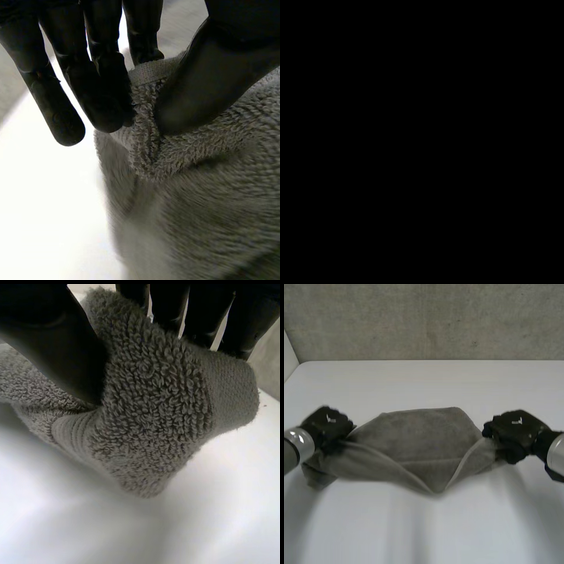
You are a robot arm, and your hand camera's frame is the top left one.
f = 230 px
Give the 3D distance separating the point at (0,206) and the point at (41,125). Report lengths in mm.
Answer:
about 161 mm
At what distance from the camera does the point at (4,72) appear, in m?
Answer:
about 0.541 m
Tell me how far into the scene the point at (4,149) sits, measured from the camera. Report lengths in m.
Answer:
about 0.465 m
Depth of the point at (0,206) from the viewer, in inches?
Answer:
about 14.1 in
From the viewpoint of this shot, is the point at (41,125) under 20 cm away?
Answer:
no
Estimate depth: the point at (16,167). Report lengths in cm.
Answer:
about 39.9 cm
